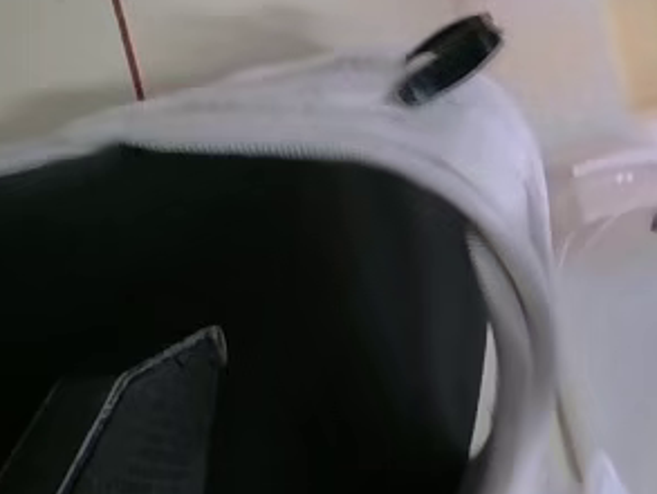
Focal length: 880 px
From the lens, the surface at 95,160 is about 117 mm away.
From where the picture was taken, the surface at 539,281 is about 130 mm away.
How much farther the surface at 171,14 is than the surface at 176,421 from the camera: 105 mm.
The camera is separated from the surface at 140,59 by 184 mm.
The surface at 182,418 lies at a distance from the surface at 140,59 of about 109 mm.
